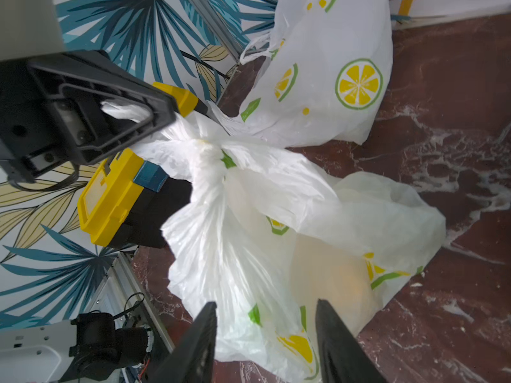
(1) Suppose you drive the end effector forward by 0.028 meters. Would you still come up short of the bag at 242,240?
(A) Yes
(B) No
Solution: (A)
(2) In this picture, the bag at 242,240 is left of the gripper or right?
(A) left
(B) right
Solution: (A)
